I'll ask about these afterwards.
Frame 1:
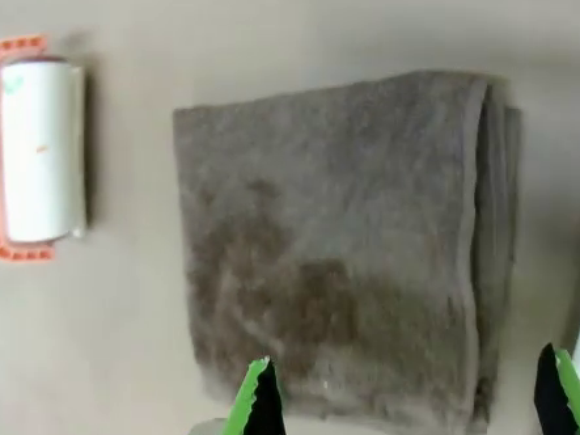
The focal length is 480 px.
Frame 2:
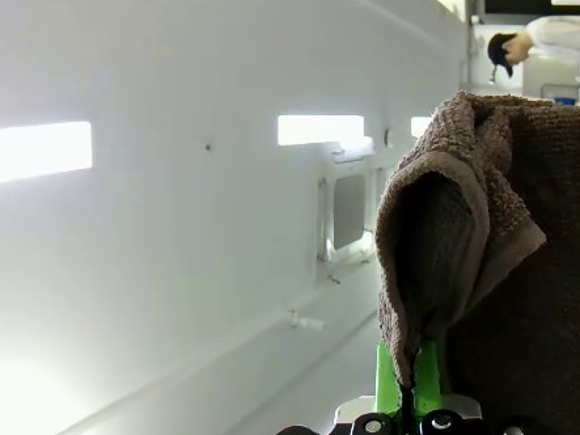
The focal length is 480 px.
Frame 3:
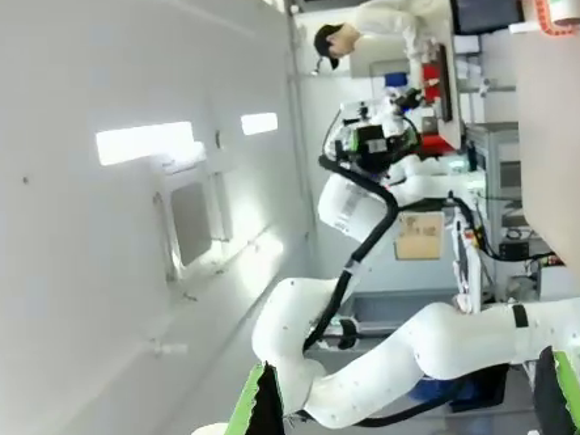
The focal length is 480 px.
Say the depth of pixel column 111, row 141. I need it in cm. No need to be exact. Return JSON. {"estimate_cm": 237}
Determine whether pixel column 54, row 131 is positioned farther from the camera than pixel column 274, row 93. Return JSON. {"estimate": false}
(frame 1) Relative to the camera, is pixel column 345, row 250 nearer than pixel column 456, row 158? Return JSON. {"estimate": false}
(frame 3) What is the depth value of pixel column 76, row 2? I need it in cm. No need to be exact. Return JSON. {"estimate_cm": 209}
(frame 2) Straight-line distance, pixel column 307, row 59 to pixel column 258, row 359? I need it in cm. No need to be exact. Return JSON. {"estimate_cm": 177}
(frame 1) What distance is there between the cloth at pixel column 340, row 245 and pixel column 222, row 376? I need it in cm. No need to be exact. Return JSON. {"estimate_cm": 10}
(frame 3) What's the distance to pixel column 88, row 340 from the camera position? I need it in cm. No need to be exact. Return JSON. {"estimate_cm": 205}
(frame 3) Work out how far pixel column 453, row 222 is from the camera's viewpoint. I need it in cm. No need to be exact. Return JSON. {"estimate_cm": 294}
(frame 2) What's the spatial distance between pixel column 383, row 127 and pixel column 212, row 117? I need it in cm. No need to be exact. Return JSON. {"estimate_cm": 188}
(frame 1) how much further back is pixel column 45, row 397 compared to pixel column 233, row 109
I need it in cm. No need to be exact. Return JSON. {"estimate_cm": 16}
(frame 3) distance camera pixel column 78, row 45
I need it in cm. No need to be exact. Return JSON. {"estimate_cm": 212}
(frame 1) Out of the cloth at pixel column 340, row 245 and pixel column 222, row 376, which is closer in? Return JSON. {"estimate": "cloth at pixel column 340, row 245"}
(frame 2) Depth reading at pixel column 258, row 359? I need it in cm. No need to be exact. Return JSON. {"estimate_cm": 259}
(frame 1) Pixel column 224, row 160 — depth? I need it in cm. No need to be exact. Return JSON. {"estimate_cm": 22}
